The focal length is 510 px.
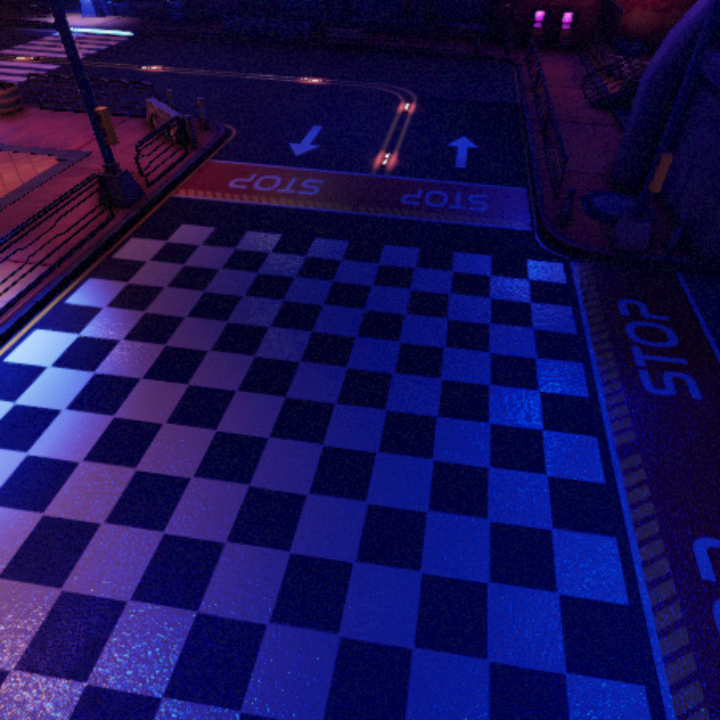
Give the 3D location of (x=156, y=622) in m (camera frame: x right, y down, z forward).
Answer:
(-2.48, 3.22, 6.77)

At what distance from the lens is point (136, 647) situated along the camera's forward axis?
6.57 meters

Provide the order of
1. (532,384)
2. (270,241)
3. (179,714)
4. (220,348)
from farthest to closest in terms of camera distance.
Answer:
(270,241), (220,348), (532,384), (179,714)

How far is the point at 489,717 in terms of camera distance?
5.87m

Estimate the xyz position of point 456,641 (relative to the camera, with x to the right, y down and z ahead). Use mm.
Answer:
(1216, 3437, 6427)

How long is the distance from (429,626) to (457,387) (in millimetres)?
4136

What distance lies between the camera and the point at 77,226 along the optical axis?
13455mm

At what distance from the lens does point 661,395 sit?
30.0ft

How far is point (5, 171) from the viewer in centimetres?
1588

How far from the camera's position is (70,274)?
39.4 feet

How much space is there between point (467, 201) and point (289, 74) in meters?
14.9

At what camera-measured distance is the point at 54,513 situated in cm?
789

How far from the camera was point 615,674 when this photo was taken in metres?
6.08

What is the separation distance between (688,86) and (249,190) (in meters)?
11.6

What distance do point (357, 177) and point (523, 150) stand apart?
642cm

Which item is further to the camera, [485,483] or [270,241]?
[270,241]

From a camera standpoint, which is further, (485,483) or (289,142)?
(289,142)

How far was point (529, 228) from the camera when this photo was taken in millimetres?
13581

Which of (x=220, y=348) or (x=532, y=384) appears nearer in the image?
(x=532, y=384)

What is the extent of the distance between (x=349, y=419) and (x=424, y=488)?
71.3 inches

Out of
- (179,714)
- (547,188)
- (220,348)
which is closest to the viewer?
(179,714)

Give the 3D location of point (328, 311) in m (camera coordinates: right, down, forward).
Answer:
(-0.63, -1.09, 11.11)

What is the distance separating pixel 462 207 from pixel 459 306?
4.72 metres
